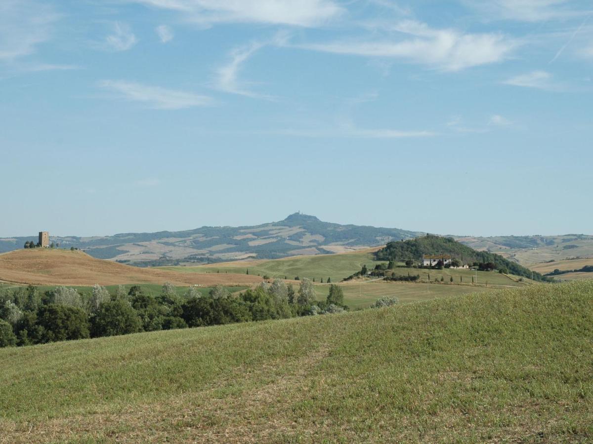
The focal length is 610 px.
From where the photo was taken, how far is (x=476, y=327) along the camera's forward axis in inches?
1232

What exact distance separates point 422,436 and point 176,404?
9.88 m

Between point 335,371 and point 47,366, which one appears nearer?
point 335,371

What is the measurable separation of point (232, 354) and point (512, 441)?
18.5 m

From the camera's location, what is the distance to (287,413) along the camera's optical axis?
66.1ft

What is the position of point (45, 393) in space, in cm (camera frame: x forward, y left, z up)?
(2853, 1168, -800)

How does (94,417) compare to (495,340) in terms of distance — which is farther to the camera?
(495,340)

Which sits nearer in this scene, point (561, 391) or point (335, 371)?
point (561, 391)

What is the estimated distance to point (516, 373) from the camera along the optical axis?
22984mm

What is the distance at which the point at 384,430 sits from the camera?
702 inches

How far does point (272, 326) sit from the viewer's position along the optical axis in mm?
39719

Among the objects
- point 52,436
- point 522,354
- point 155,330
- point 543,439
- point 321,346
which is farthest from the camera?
point 155,330

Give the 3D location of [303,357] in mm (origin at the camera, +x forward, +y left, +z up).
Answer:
(30281, -330, -6703)

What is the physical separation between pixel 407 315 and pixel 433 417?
17.9 m

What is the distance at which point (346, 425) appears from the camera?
60.6 feet

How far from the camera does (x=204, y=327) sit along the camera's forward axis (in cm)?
5116

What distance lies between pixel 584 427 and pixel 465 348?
12055mm

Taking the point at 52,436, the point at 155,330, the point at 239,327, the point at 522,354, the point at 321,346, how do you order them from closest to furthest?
the point at 52,436 < the point at 522,354 < the point at 321,346 < the point at 239,327 < the point at 155,330

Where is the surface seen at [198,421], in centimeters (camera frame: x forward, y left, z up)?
(1991, 319, -648)

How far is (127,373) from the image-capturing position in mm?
30453

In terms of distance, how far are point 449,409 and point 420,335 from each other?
1200cm

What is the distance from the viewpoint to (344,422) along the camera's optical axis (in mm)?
18859

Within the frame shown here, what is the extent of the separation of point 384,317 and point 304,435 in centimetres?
2044
